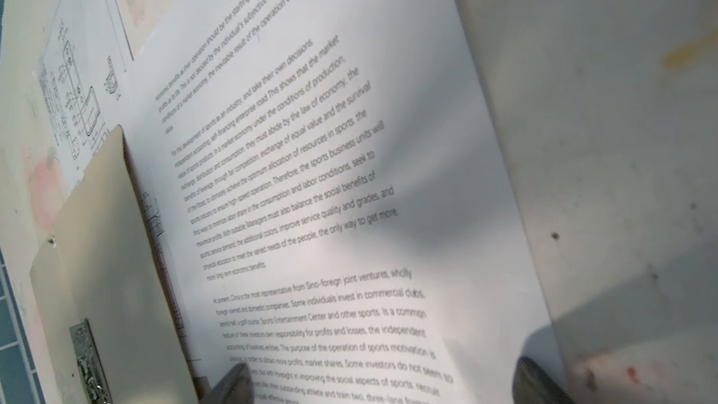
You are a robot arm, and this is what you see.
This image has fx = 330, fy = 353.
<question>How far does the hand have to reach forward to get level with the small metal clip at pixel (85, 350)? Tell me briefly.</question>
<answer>Close to 18 cm.</answer>
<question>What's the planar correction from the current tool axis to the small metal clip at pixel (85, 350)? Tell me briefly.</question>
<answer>Go 31 cm left and 22 cm down.</answer>
